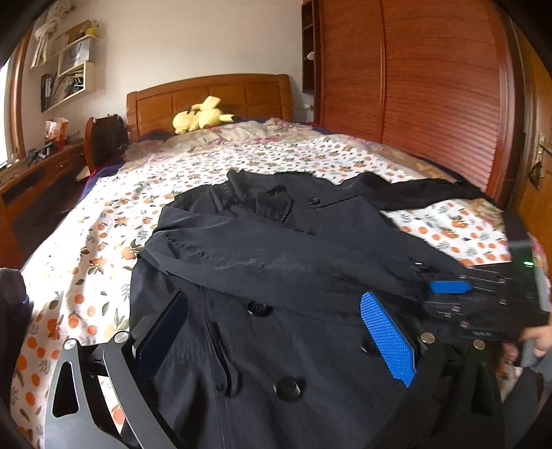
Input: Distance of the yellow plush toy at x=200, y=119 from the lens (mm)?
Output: approx. 1384 mm
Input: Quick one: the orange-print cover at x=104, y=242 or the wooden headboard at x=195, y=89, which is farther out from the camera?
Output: the wooden headboard
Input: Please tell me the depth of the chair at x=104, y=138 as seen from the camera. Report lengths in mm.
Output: approx. 898 mm
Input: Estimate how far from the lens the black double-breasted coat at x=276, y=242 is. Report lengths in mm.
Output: approx. 331 mm
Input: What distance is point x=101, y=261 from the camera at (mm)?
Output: approx. 300 mm
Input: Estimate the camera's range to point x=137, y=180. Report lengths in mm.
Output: approx. 686 mm
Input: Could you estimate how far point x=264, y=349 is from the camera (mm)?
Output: approx. 186 mm
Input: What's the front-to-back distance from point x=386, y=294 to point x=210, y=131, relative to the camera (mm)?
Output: approx. 1137 mm
